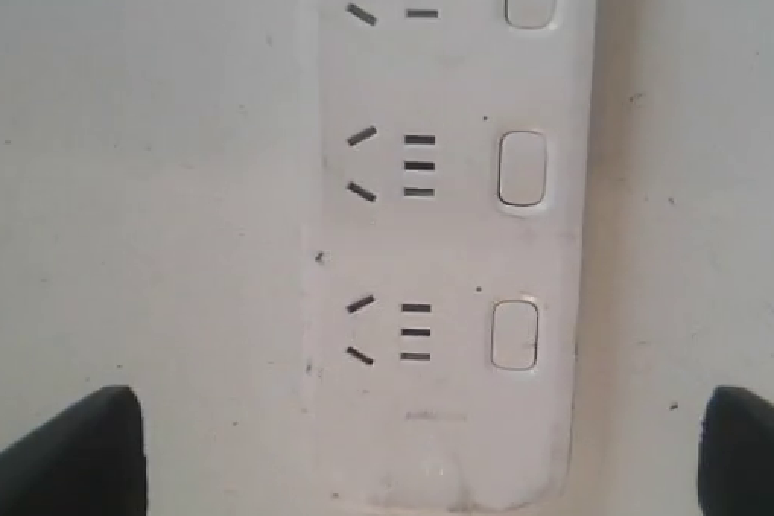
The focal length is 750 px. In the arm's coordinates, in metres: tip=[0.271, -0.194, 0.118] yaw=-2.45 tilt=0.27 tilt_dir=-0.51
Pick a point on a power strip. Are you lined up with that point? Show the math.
Power strip: at (449, 413)
Where the gripper would land: (448, 341)
Gap right in the image: about 0.000 m
Gap up in the image: about -0.018 m
Image right, in the arm's axes = (cos(yaw), sin(yaw)) = (cos(-2.45), sin(-2.45)) = (-0.770, -0.638)
Image up, in the arm's axes = (-sin(yaw), cos(yaw)) = (0.638, -0.770)
Move = gap right * image right + gap up * image up = 0.000 * (-0.770, -0.638) + (-0.018) * (0.638, -0.770) = (-0.011, 0.014) m
New position = tip + move = (0.271, -0.194) + (-0.011, 0.014) = (0.260, -0.180) m
Length of the move = sqrt((-0.011)^2 + 0.014^2) = 0.018 m
Lined up (within 0.02 m)? 0.018 < 0.02, so yes
